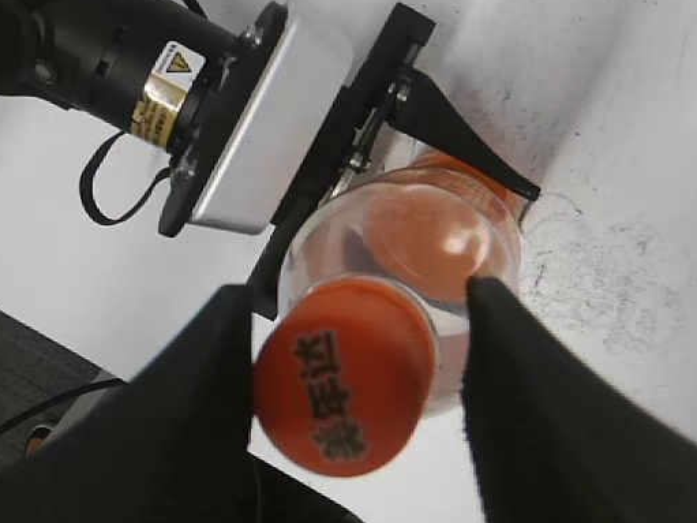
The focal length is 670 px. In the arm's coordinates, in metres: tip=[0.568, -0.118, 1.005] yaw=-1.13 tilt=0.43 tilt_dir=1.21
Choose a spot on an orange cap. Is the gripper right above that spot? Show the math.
Orange cap: pixel (343, 392)
Spot straight below the gripper: (359, 337)
Error right in the picture ≈ 0.003 m
Error up in the picture ≈ -0.001 m
Picture right, in the arm's axes = (cos(yaw), sin(yaw)) = (cos(-1.13), sin(-1.13)) = (0.427, -0.904)
Picture up, in the arm's axes = (-sin(yaw), cos(yaw)) = (0.904, 0.427)
Move = error right · picture right + error up · picture up = 0.003 · (0.427, -0.904) + (-0.001) · (0.904, 0.427) = (0.000, -0.003) m
Goal = tip + move = (0.568, -0.118) + (0.000, -0.003) = (0.568, -0.121) m
Distance to move = √(0.000² + (-0.003)²) = 0.003 m
Lined up (within 0.02 m)? 0.003 < 0.02, so yes
